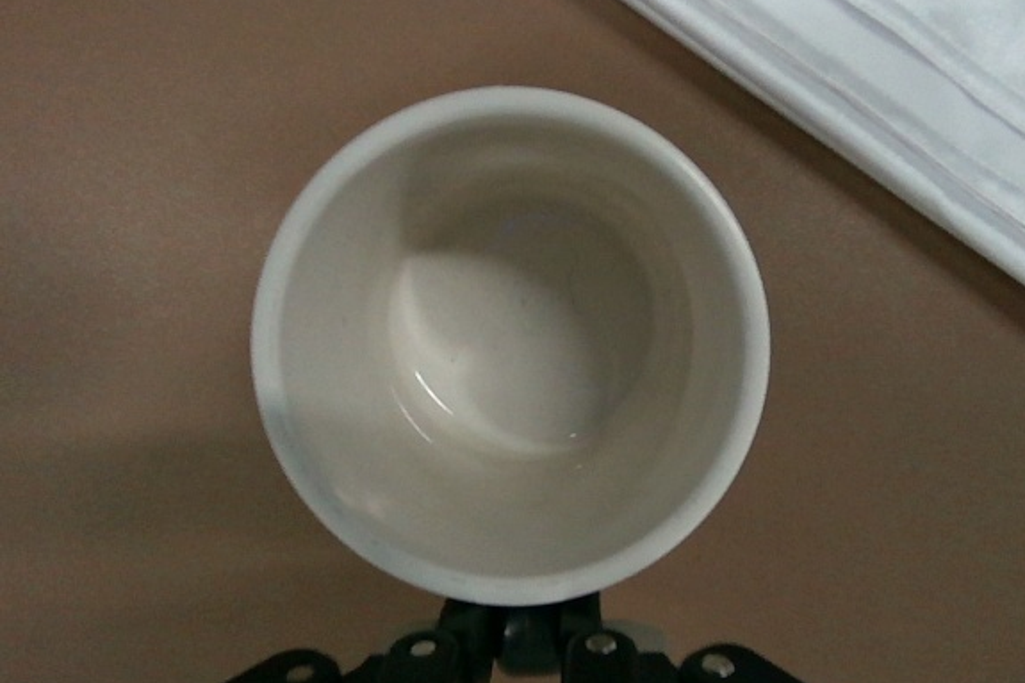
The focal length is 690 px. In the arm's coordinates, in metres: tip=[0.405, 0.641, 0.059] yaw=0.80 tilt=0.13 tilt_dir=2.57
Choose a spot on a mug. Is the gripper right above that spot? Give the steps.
Mug: pixel (512, 361)
Spot straight below the gripper: (529, 587)
Offset right in the picture: about -0.006 m
Offset up in the picture: about 0.053 m
Picture right, in the arm's axes = (cos(yaw), sin(yaw)) = (cos(0.80), sin(0.80)) = (0.697, 0.717)
Picture up, in the arm's axes = (-sin(yaw), cos(yaw)) = (-0.717, 0.697)
Move = offset right * picture right + offset up * picture up = -0.006 * (0.697, 0.717) + 0.053 * (-0.717, 0.697) = (-0.042, 0.033) m
Target = tip + move = (0.405, 0.641) + (-0.042, 0.033) = (0.363, 0.674) m
Distance to move = sqrt((-0.042)^2 + 0.033^2) = 0.053 m
Lined up (within 0.02 m)? 0.053 >= 0.02, so no
